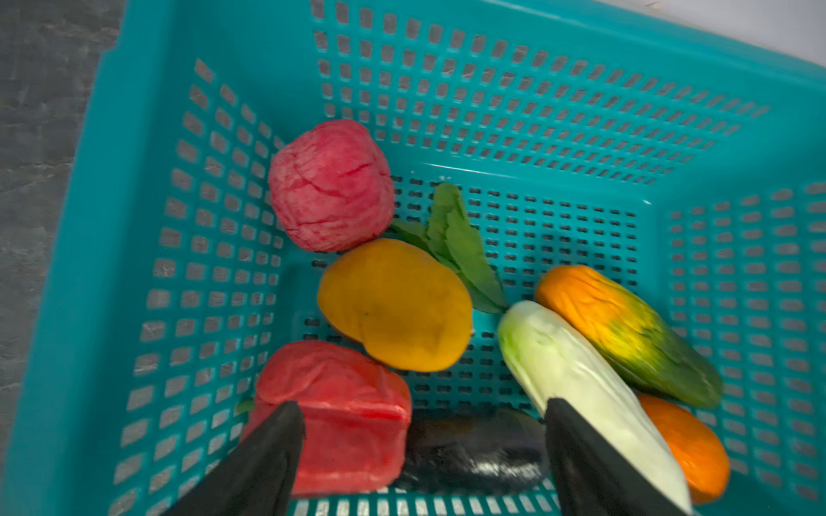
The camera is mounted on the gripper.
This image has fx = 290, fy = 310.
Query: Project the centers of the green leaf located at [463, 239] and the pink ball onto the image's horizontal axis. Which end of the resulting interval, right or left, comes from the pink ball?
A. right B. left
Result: B. left
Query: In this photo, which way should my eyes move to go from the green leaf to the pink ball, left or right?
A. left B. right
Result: A. left
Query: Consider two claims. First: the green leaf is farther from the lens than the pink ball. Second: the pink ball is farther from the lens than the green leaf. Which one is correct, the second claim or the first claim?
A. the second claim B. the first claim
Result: B. the first claim
